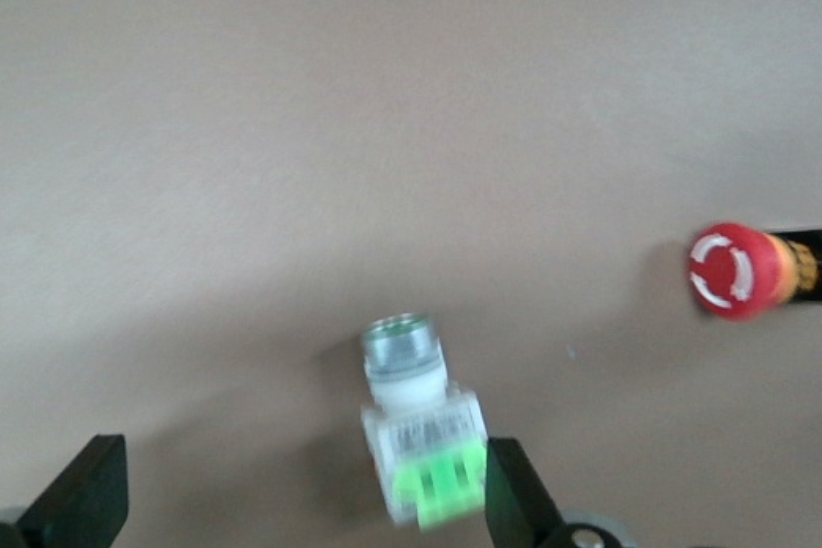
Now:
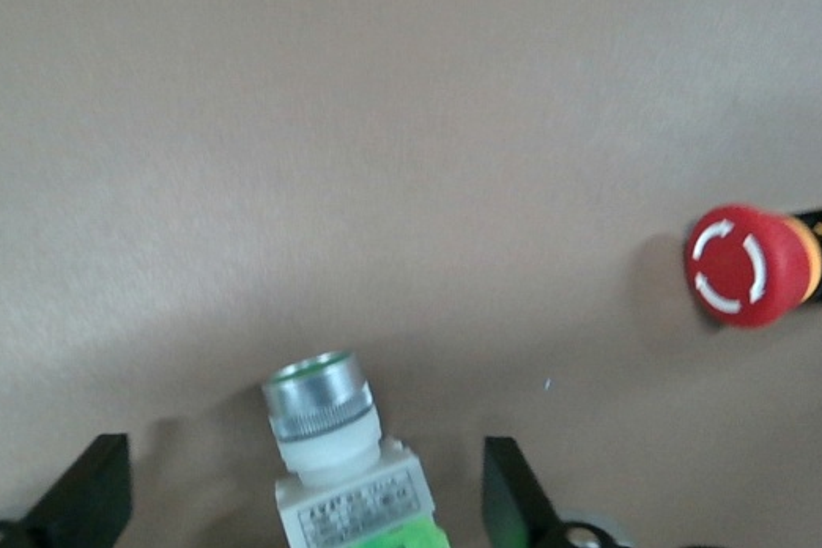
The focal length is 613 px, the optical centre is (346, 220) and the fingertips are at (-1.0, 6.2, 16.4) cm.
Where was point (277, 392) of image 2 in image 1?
[371, 341]
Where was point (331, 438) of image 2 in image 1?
[413, 383]
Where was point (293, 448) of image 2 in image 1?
[382, 387]
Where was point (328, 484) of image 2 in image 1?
[410, 415]
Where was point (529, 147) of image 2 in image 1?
[561, 155]
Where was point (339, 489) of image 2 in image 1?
[419, 419]
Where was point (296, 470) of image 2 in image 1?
[382, 403]
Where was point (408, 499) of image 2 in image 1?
[469, 430]
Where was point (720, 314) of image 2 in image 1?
[713, 307]
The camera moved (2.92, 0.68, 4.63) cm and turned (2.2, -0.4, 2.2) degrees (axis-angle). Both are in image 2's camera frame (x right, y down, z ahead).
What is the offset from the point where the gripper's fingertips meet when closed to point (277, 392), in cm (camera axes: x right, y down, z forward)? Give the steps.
Same point in image 1: (371, 341)
Lens distortion: small
With the camera's turn undone = (371, 341) rotated by (-2.2, 0.4, -2.2) degrees = (381, 365)
Disparity in x = 381 − 277 = 104 px
Pixels from centre = 381 − 346 = 35 px
Depth = (focal length × move right − pixels from centre × move ahead) / disparity = (613 × 2.92 − 35 × 4.63) / 104 = (1789.96 − 162.05) / 104 = 1627.91 / 104 = 15.7 cm
Right of the camera = (x − centre x) × depth / focal length = (277 − 346) × 15.7 / 613 = -1.8 cm
Down from the camera = (y − centre y) × depth / focal length = (392 − 220) × 15.7 / 613 = 4.4 cm
From the fingertips = (right, down, depth) − fingertips = (-1.8, 4.4, 15.7) − (-1.0, 6.2, 16.4) = (-0.8, -1.8, -0.7) cm
Between the fingers? no
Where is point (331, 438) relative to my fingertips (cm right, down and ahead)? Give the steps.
Same point in image 1: (413, 383)
Lens distortion: small
With the camera's turn undone = (413, 383) rotated by (-2.2, 0.4, -2.2) degrees = (425, 406)
Disparity in x = 425 − 331 = 94 px
Pixels from centre = 425 − 346 = 79 px
Depth = (focal length × move right − pixels from centre × move ahead) / disparity = (613 × 2.92 − 79 × 4.63) / 94 = (1789.96 − 365.77) / 94 = 1424.19 / 94 = 15.2 cm
Right of the camera = (x − centre x) × depth / focal length = (331 − 346) × 15.2 / 613 = -0.4 cm
Down from the camera = (y − centre y) × depth / focal length = (438 − 220) × 15.2 / 613 = 5.4 cm
From the fingertips = (right, down, depth) − fingertips = (-0.4, 5.4, 15.2) − (-1.0, 6.2, 16.4) = (0.6, -0.8, -1.2) cm
Between the fingers? yes
